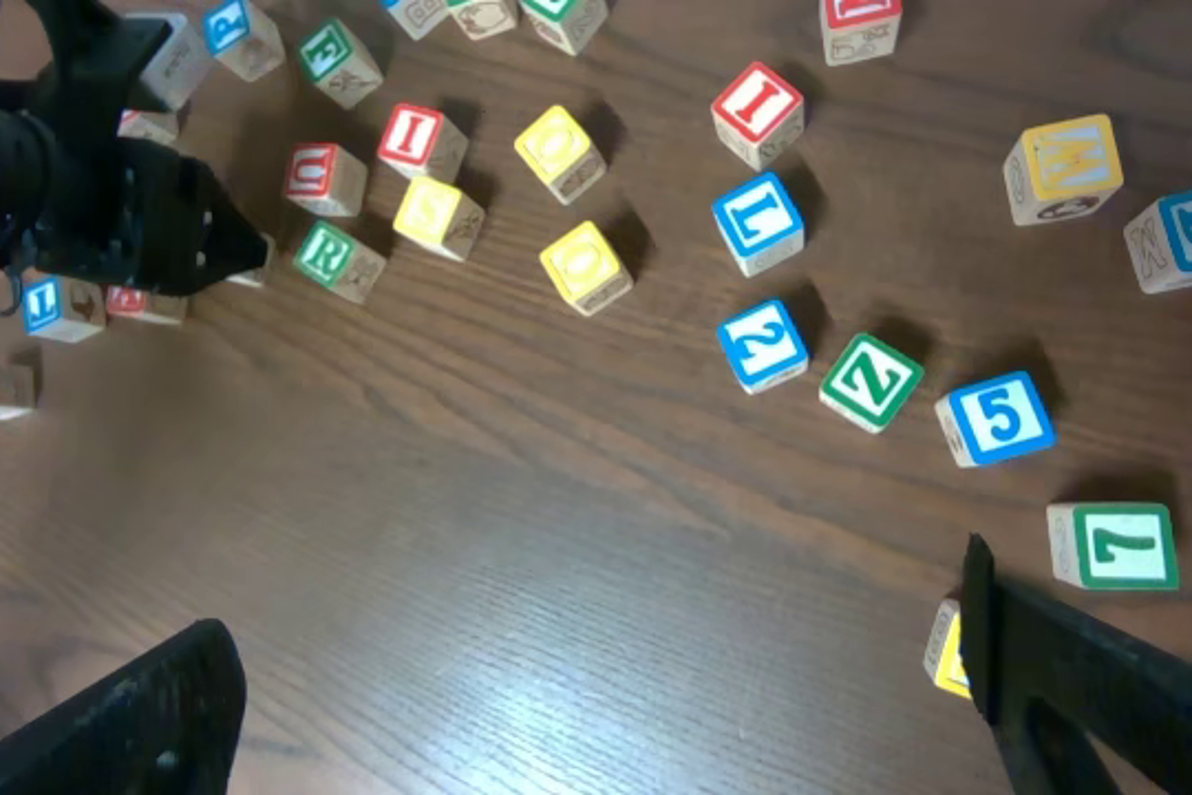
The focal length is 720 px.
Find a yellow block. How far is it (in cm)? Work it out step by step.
Location: (552, 144)
Endpoints: (528, 165), (577, 123)
Span in pixels = sqrt((577 - 528)^2 + (165 - 123)^2) = 65 px
True span ≈ 3.0 cm
Depth = focal length * true span / span in pixels = 720 * 3.0 / 65 = 33.2 cm
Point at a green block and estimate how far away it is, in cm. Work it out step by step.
Location: (873, 378)
Endpoints: (847, 418), (892, 350)
Span in pixels = sqrt((892 - 847)^2 + (418 - 350)^2) = 82 px
True span ≈ 3.3 cm
Depth = focal length * true span / span in pixels = 720 * 3.3 / 82 = 29.0 cm
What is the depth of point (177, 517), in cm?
42.2
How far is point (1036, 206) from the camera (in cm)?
28.4
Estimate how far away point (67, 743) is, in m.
0.063
